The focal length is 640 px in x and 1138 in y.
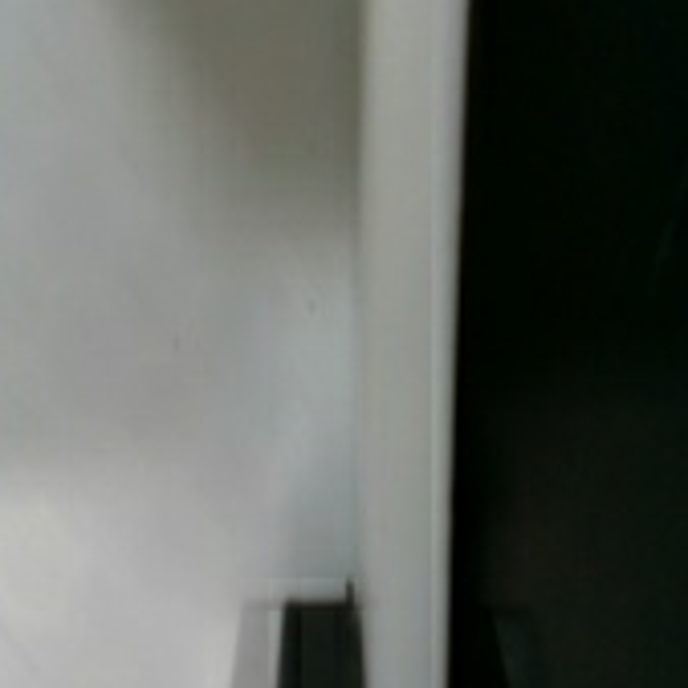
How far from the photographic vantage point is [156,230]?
0.224 feet

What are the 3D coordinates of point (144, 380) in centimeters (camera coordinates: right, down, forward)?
(-2.2, 0.2, 7.1)

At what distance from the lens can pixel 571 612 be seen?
0.263 ft

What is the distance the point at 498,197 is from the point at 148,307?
0.039 m

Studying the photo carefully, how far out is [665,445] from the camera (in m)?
0.076

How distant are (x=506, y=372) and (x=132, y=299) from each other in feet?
0.138

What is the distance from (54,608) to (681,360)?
2.94 inches

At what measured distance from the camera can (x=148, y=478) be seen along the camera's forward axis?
0.074 m

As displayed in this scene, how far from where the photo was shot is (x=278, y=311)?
7.1 centimetres

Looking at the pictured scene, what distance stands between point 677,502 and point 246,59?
58 millimetres

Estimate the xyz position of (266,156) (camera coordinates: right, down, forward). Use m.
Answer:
(-0.008, -0.011, 0.067)

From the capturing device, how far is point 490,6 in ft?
0.217

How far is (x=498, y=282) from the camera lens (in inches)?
2.83

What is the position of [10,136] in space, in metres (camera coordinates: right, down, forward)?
(-0.034, -0.012, 0.066)

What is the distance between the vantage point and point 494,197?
0.230ft

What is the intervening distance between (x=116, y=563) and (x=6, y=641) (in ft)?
0.048

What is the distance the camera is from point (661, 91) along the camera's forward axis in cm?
6.8
